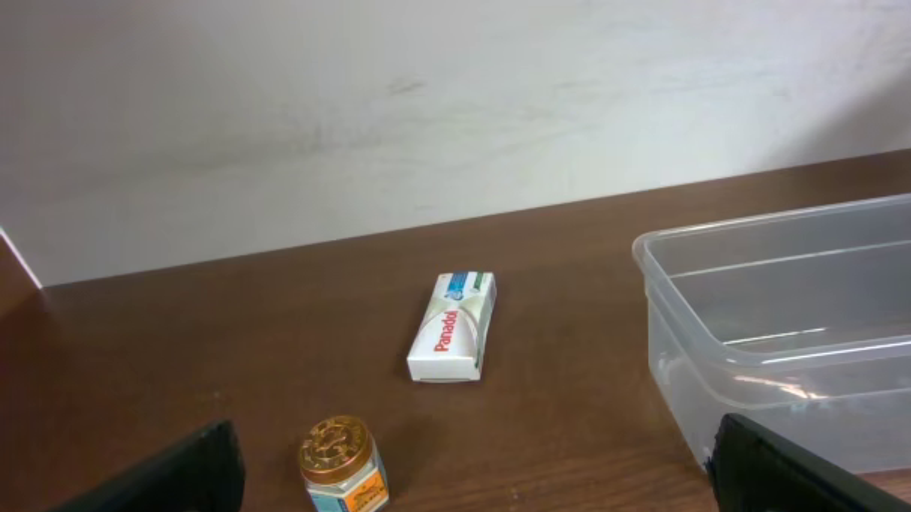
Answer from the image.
If x were measured leftward from the right edge, which of the container at column 805, row 298 and the image centre would have the higher x, the centre or the object?
[A] the centre [B] the object
Answer: [A] the centre
If this photo were printed across a two-page spread, which page would the container at column 805, row 298 be on, left or right?
[A] left [B] right
Answer: [B] right
